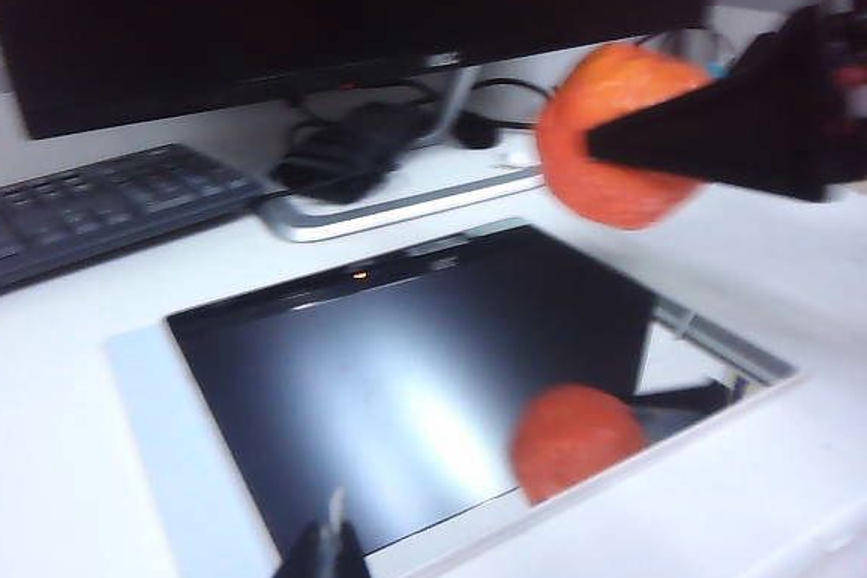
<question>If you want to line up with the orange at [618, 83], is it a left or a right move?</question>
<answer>right</answer>
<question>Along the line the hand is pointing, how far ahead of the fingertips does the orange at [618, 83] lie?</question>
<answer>about 200 mm</answer>
